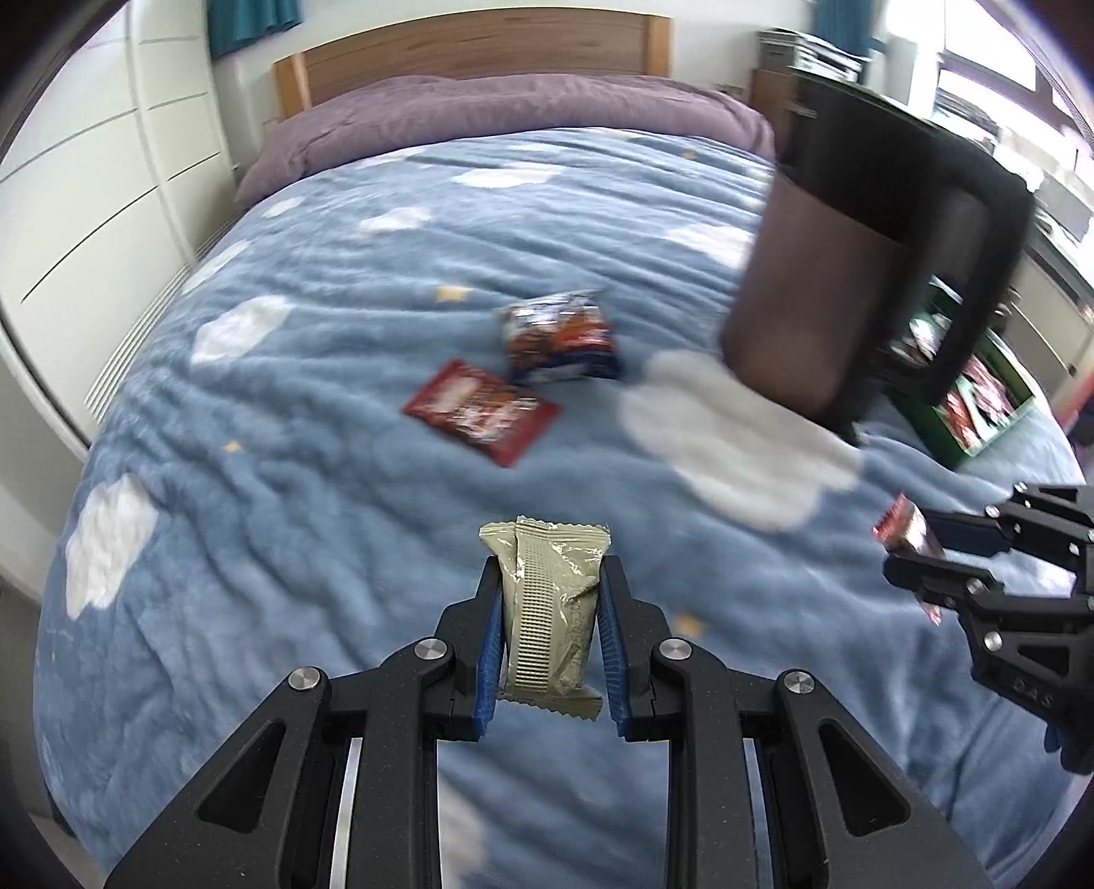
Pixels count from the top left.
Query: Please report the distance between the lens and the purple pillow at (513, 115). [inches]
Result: Its depth is about 32.0 in.
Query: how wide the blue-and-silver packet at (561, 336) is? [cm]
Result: It measures about 6.8 cm.
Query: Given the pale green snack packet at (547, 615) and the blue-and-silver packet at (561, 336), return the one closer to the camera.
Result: Looks like the pale green snack packet.
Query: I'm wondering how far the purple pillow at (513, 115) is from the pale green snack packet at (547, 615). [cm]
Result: Straight line: 117.5 cm.
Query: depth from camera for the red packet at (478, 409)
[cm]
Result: Somewhere near 25.6 cm.
